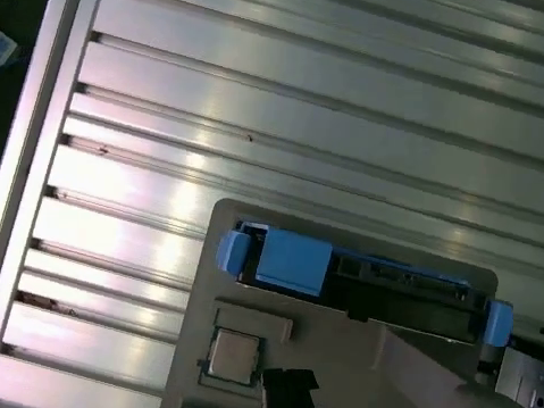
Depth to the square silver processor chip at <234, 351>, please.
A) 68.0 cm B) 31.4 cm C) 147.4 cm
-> B
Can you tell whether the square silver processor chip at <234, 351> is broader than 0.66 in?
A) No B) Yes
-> B
